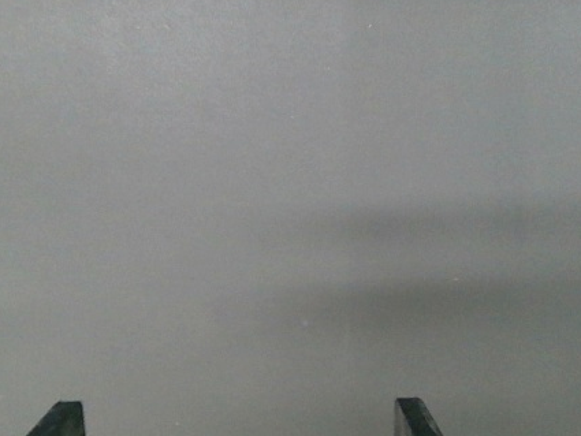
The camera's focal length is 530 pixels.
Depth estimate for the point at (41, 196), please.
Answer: roughly 506 mm
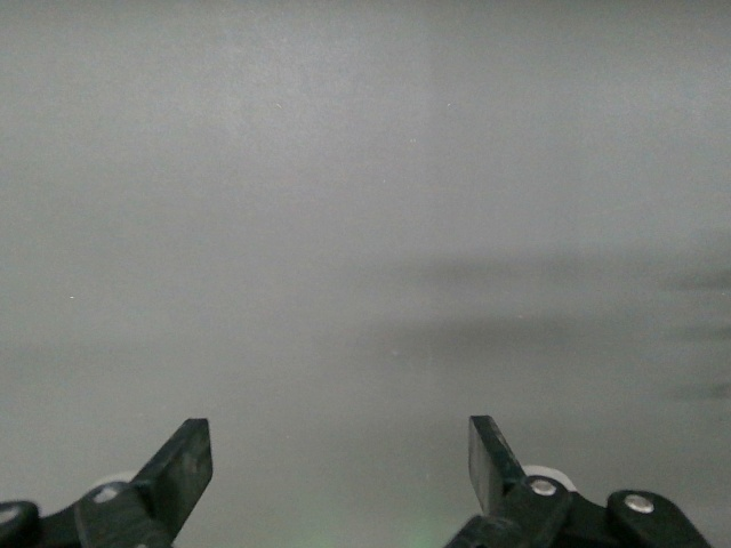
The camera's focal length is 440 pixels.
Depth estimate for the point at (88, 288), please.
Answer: roughly 528 mm
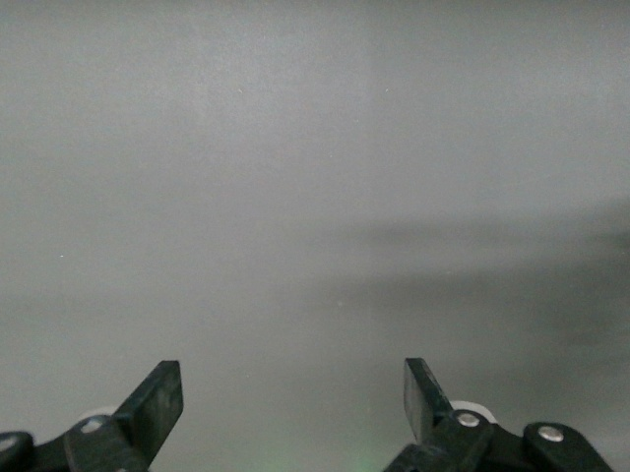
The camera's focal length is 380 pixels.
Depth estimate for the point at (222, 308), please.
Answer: roughly 546 mm
